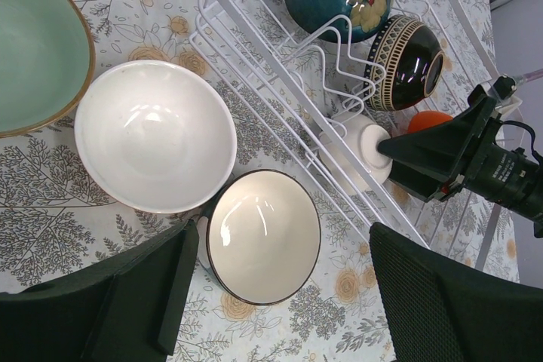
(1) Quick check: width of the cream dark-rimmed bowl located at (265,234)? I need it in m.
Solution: About 0.113 meters.
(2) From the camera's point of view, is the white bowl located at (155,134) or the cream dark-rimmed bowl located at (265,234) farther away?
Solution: The cream dark-rimmed bowl.
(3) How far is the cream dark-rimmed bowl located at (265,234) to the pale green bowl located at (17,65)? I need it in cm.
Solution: About 25.2 centimeters.
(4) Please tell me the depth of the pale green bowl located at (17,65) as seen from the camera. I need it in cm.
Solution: About 24.1 centimeters.
